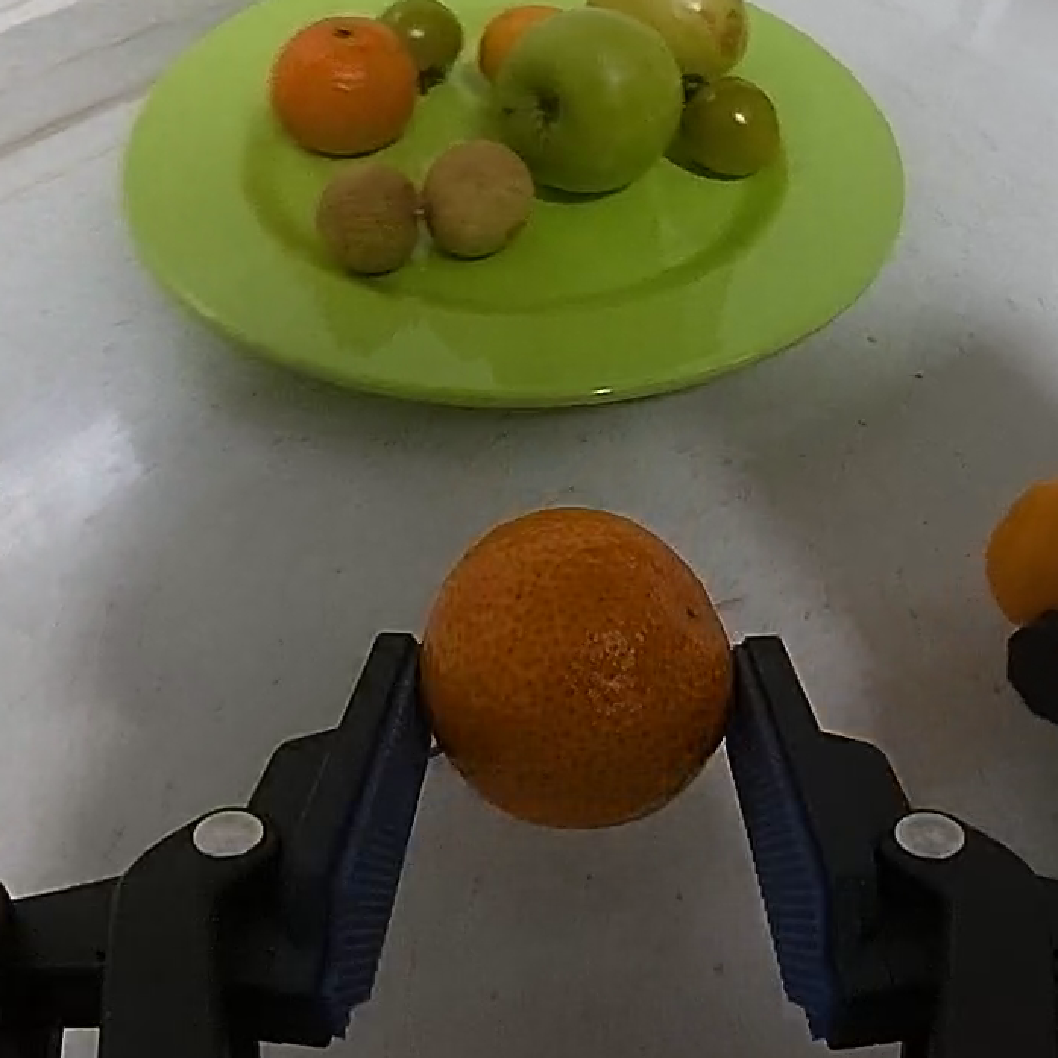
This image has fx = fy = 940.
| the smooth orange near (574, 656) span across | 1.5 inches |
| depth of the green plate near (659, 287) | 8.8 inches |
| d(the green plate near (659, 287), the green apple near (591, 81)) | 2.1 inches |
